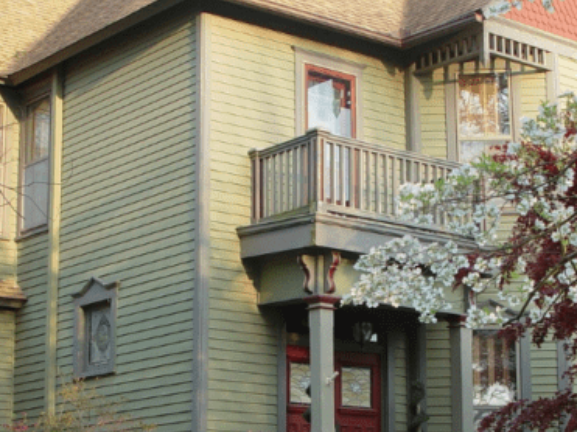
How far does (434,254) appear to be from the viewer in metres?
11.3

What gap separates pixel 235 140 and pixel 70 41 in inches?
119

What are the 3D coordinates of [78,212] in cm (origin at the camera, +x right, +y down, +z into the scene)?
(-274, -5, 1681)

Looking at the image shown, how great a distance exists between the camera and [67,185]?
17.1 meters

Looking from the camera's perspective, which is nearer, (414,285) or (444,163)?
(414,285)

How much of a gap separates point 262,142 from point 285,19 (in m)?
1.63

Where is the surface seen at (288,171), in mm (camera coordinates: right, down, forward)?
(2, -504, 14487)

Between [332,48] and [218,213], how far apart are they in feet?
9.73

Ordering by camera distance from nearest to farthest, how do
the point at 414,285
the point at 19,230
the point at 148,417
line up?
the point at 414,285 → the point at 148,417 → the point at 19,230

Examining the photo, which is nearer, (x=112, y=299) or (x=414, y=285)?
(x=414, y=285)

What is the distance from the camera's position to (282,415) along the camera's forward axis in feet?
48.5

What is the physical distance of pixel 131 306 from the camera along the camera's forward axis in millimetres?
15517

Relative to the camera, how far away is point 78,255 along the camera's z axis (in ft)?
54.6

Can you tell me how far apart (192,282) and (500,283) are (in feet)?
16.8

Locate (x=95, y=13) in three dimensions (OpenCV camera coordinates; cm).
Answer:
(-261, -276, 1753)

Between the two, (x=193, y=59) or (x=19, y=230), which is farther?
(x=19, y=230)

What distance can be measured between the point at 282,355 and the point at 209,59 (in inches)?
141

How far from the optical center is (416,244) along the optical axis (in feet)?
37.0

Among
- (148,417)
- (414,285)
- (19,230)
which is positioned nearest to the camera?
(414,285)

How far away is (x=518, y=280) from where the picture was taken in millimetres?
15765

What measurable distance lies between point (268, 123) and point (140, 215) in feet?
6.29

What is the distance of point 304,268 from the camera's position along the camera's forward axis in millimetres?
13985

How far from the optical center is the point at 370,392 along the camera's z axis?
52.3 feet
